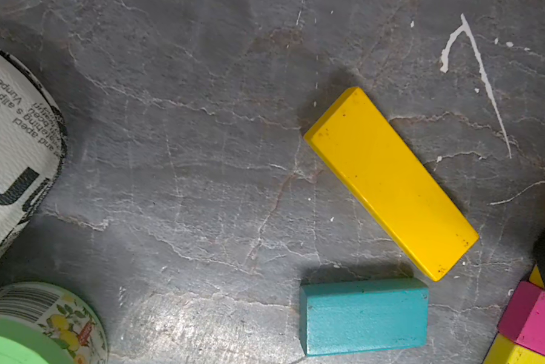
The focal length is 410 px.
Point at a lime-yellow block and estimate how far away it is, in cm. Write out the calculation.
Location: (355, 139)
Opposite edges: (329, 109), (457, 261)
Apparent size = √((457 − 329)² + (261 − 109)²) = 199 px
True size ≈ 9.2 cm
Distance from the camera = focal length × true size ÷ apparent size = 410 × 9.2 ÷ 199 = 19.0 cm
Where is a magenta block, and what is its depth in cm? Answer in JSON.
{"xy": [525, 324], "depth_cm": 20.7}
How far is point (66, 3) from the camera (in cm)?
16.4
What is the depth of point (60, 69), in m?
0.168
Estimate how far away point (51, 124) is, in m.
0.146
